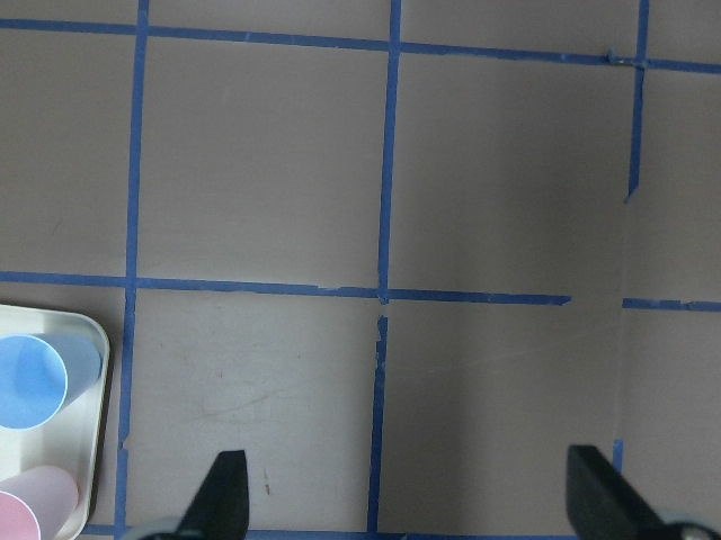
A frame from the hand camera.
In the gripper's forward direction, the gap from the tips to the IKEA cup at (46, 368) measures 31.5 cm.
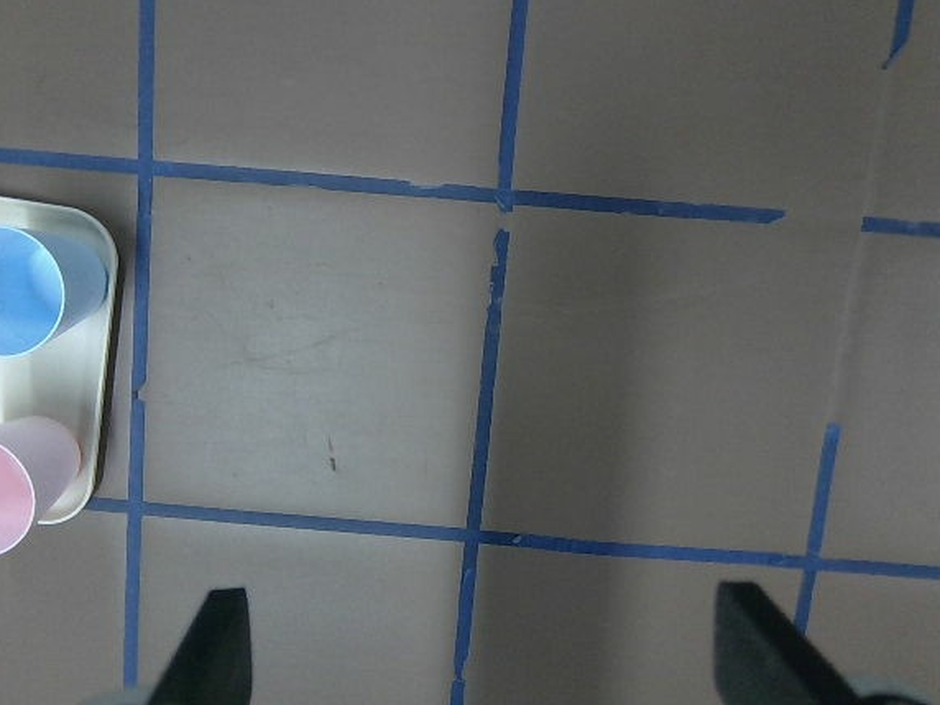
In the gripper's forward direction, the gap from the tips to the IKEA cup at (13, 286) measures 34.3 cm.
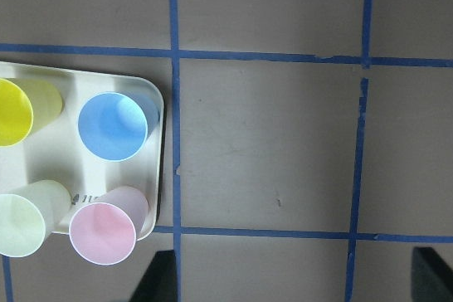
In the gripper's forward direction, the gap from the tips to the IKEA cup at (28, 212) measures 28.1 cm.
